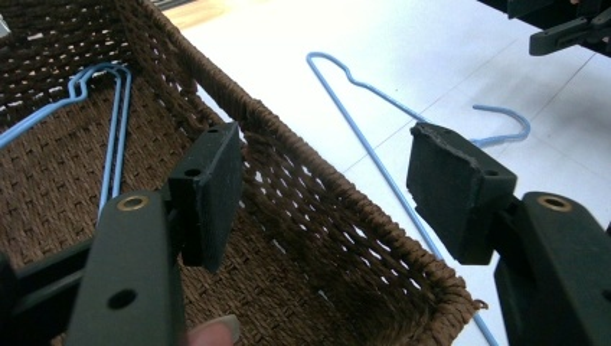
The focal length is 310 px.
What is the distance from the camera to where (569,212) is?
0.229 ft

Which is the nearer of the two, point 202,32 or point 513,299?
point 513,299

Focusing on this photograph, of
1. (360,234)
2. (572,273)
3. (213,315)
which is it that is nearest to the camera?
(572,273)

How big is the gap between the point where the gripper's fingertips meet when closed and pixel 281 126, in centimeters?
6.9

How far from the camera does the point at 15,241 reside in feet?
0.76

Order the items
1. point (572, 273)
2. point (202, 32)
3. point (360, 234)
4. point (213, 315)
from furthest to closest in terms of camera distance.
point (202, 32)
point (213, 315)
point (360, 234)
point (572, 273)

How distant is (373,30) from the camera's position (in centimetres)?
45.4

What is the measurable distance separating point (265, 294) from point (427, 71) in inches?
13.45

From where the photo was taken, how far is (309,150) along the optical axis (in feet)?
0.53

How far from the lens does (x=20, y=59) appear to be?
0.925ft

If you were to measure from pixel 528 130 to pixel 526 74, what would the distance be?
0.12 meters

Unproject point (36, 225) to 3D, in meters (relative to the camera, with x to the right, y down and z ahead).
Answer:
(-0.208, 0.041, 0.240)

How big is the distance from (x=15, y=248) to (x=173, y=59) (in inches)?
7.16

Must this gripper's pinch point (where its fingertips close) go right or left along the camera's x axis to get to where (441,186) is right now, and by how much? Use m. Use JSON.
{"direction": "right", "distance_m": 0.037}

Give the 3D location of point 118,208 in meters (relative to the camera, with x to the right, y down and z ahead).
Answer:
(-0.044, 0.008, 0.073)

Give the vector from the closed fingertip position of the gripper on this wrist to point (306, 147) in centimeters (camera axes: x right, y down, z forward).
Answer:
(-0.4, -0.8, 5.5)

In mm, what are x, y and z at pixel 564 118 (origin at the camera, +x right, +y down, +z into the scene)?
(308, -65, 369)

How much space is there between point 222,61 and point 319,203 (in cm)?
28.2

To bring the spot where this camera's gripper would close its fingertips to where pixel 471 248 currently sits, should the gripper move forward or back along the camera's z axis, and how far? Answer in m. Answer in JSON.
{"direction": "back", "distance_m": 0.022}

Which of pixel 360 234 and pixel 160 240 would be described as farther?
pixel 360 234

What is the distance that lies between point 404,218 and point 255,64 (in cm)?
25.3

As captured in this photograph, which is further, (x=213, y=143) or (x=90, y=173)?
(x=90, y=173)

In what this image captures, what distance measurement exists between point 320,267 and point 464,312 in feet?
0.35

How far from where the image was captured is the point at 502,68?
0.42m

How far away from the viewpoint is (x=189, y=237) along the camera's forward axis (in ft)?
0.26

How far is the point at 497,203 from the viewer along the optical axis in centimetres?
8.0

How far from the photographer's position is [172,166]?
0.921 feet
